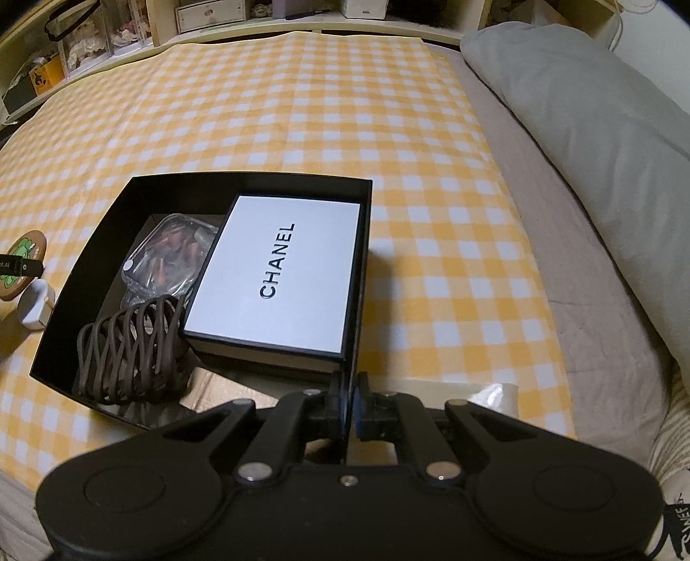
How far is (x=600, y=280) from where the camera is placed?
262mm

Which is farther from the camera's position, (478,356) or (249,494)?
(478,356)

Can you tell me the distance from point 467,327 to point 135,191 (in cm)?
28.3

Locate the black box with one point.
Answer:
[130, 190]

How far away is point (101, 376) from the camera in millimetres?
139

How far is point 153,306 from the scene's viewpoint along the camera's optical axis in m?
0.168

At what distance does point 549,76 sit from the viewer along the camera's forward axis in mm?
314

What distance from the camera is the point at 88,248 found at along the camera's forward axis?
6.57 inches

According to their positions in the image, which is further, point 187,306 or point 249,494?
point 187,306

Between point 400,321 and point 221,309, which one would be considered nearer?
point 221,309

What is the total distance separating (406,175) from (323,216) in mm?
138

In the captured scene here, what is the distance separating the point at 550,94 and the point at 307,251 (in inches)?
16.09

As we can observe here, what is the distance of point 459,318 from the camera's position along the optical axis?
227 mm

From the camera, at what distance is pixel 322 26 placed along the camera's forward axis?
0.470 m

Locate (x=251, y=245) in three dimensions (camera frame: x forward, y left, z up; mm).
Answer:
(189, 62, 33)

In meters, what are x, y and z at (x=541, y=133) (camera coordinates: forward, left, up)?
(0.334, -0.254, 0.222)

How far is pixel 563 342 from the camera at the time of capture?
225 millimetres

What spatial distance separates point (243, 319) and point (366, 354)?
0.086 meters
